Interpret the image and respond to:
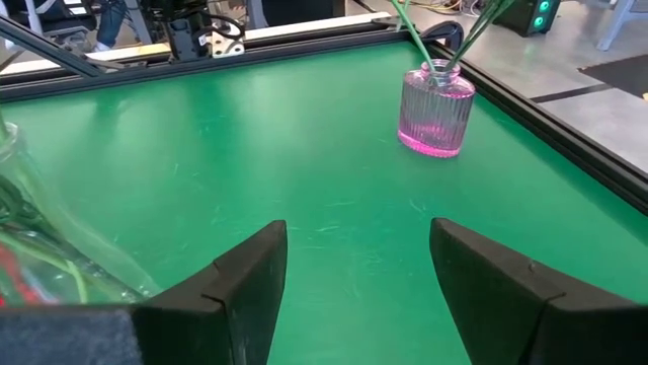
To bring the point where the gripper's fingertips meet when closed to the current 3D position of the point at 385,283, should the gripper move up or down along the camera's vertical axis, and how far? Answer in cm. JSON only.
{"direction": "down", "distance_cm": 5.1}

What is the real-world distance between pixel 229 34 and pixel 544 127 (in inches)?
18.45

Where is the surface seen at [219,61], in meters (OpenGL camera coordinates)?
(-0.168, 0.196, -0.522)

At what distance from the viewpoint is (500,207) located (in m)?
0.276

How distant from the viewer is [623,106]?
2.008 m

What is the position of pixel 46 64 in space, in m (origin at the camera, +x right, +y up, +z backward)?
(-0.471, 0.202, -0.549)

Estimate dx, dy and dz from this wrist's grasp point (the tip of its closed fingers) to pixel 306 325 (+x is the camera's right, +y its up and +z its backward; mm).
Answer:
(-22, -72, -99)

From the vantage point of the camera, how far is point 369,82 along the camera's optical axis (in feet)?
1.530

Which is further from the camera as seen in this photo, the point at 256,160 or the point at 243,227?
the point at 256,160

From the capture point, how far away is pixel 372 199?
0.953 ft

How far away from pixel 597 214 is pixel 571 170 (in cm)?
5.6

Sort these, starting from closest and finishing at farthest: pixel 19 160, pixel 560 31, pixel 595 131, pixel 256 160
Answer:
1. pixel 19 160
2. pixel 256 160
3. pixel 595 131
4. pixel 560 31

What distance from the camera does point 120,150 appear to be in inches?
14.52

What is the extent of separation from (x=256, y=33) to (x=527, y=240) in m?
0.551

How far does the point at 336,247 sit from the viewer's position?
9.98 inches

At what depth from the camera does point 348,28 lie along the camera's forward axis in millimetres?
594

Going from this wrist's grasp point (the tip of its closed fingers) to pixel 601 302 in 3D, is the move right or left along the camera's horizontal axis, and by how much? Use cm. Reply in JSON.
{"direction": "right", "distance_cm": 3.7}

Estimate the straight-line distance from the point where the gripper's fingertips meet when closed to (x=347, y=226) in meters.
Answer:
0.161

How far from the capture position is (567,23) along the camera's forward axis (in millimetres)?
3167

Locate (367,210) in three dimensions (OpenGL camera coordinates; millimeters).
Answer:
(37, -23, -281)

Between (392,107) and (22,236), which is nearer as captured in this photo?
(22,236)

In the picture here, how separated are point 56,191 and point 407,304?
13.63 inches

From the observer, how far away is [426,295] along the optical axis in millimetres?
220

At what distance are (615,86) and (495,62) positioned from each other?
0.790 meters

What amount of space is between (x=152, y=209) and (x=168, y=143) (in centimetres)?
10.7

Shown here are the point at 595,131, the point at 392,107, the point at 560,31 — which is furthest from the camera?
the point at 560,31

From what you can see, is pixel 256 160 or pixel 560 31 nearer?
pixel 256 160
